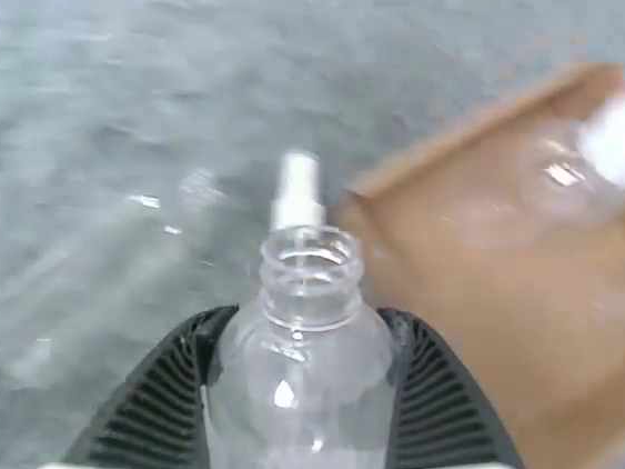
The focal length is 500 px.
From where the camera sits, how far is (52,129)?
0.250 metres

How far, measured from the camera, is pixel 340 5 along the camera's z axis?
0.290m

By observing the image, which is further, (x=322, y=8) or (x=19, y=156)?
(x=322, y=8)

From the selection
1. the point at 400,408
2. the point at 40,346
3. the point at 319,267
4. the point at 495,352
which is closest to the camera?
the point at 400,408

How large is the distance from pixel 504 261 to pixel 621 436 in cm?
9.9

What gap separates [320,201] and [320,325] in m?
0.155

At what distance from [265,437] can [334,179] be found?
0.177 meters

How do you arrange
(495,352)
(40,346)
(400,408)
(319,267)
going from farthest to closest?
(495,352) > (40,346) > (319,267) > (400,408)

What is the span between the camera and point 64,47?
260 millimetres

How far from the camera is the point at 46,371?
22.9cm

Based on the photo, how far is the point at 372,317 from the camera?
4.69 inches

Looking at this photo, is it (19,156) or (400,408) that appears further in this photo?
(19,156)

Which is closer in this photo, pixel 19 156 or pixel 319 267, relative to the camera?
pixel 319 267

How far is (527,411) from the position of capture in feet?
0.845

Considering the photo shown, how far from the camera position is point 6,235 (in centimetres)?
23.8

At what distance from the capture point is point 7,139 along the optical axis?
247 millimetres

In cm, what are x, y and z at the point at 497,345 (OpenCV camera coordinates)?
(9.9, 5.9, 26.3)

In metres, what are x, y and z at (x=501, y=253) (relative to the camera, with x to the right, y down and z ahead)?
(0.105, 0.011, 0.274)

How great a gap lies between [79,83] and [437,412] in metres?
0.242

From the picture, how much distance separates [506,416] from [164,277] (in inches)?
7.37

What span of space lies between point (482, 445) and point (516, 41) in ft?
0.939

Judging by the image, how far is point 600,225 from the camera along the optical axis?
0.287 m

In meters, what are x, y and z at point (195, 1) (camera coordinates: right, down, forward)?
(-0.063, -0.126, 0.276)
